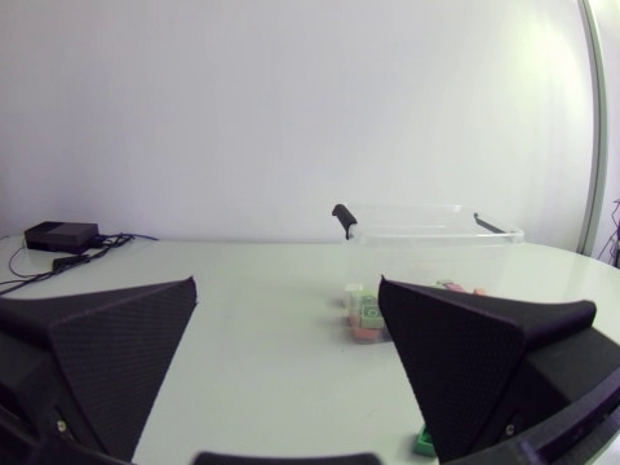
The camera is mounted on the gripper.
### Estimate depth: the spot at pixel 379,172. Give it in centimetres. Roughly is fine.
The spot at pixel 379,172 sits about 79 centimetres away.

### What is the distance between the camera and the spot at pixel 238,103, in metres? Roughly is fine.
Estimated at 0.69 metres.

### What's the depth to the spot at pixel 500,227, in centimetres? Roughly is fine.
43 centimetres, roughly.

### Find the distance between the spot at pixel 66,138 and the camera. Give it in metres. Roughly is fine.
The spot at pixel 66,138 sits about 0.64 metres away.

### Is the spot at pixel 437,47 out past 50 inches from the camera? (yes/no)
no

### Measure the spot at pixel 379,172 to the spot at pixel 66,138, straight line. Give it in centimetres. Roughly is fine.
That's roughly 96 centimetres.

